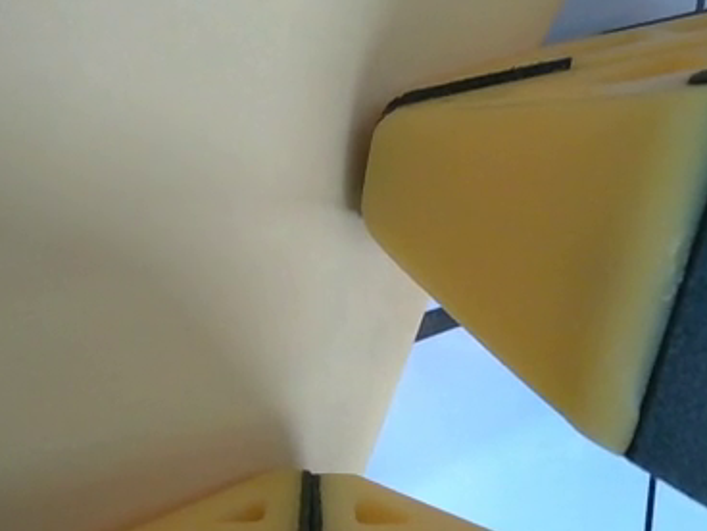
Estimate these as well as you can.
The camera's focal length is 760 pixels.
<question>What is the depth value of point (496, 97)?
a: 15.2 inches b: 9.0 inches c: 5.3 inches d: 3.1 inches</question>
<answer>d</answer>
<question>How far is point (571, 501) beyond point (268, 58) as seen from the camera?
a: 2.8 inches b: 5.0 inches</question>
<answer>a</answer>
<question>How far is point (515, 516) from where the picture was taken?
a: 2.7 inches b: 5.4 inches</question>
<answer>b</answer>
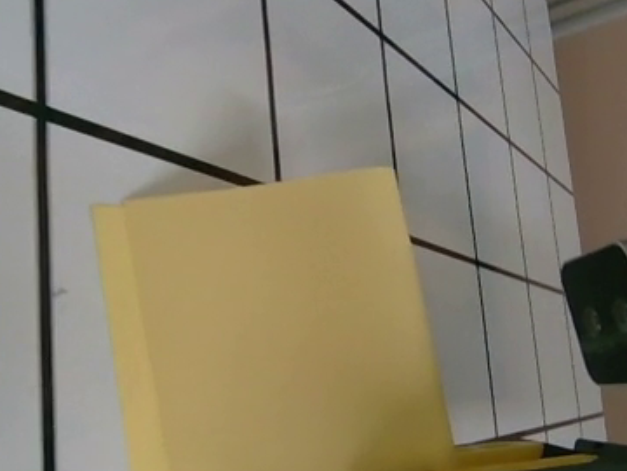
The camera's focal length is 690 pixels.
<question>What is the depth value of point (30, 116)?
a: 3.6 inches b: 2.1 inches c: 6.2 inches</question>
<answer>c</answer>
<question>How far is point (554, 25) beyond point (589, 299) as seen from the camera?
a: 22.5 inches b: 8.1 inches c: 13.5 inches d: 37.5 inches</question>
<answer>a</answer>
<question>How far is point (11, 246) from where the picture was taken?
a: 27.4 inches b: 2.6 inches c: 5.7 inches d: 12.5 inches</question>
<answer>c</answer>
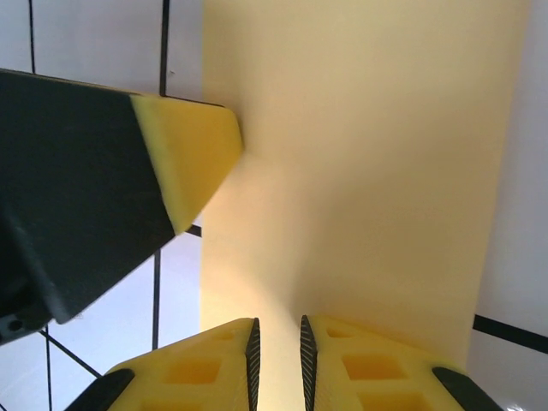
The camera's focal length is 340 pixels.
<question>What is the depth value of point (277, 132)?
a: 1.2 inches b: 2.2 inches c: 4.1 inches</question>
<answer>c</answer>
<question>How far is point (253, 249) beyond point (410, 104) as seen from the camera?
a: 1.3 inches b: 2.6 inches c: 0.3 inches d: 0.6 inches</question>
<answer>a</answer>
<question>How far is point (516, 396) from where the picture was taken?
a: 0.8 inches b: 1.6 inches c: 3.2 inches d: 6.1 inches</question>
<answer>c</answer>
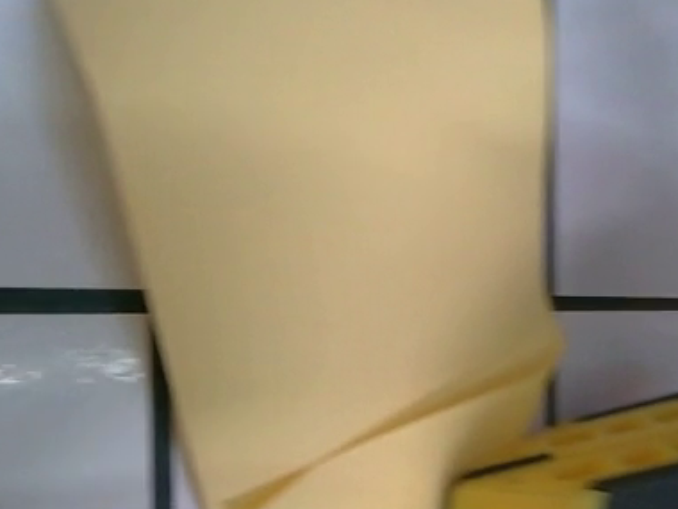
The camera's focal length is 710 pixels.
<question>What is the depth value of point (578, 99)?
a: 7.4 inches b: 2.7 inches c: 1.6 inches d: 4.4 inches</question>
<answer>a</answer>
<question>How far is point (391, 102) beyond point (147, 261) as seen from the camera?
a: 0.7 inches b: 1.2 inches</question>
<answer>b</answer>
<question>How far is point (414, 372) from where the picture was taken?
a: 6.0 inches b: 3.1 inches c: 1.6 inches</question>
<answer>a</answer>
